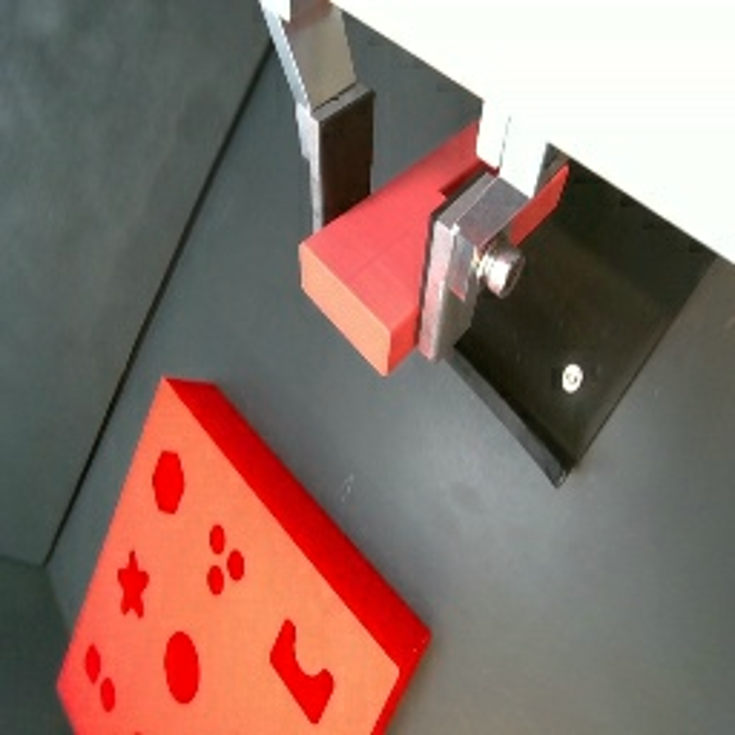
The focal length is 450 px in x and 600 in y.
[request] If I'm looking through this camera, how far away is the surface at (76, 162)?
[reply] approximately 366 mm
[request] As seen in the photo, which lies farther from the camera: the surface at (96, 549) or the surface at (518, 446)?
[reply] the surface at (96, 549)
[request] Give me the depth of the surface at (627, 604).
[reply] approximately 227 mm
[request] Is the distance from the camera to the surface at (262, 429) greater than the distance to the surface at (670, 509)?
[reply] yes
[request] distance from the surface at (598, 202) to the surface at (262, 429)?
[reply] approximately 253 mm
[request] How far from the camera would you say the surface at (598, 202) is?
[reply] approximately 224 mm
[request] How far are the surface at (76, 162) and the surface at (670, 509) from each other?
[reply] approximately 451 mm
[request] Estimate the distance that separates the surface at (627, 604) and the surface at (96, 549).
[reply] approximately 455 mm
